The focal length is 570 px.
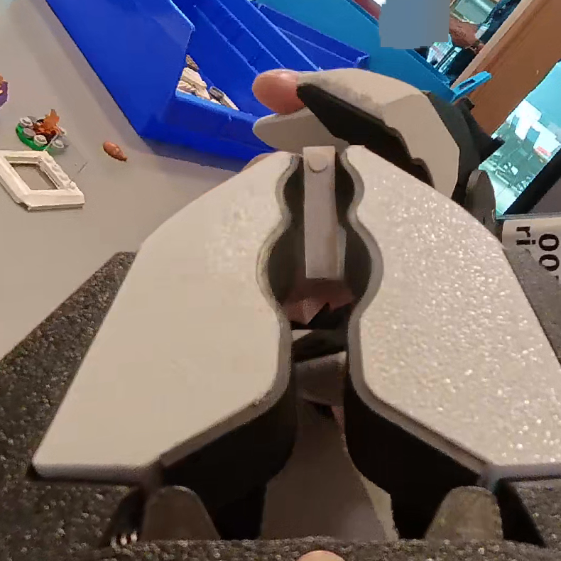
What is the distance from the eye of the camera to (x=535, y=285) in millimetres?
86

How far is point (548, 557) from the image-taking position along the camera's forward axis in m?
0.06

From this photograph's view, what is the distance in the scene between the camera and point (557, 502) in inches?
2.44

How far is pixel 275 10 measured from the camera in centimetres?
95.5

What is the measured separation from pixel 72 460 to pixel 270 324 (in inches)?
1.14

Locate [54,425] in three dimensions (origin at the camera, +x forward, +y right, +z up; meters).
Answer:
(0.073, -0.026, -0.016)

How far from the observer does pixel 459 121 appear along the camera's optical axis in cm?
20.5

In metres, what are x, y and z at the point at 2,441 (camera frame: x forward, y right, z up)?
(0.072, -0.031, -0.018)

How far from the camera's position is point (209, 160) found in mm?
512

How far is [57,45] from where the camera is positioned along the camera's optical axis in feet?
1.63

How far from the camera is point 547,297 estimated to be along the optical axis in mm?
84

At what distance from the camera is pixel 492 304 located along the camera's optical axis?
3.27 inches

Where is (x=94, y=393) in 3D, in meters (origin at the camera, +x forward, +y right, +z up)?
(0.076, -0.023, -0.013)
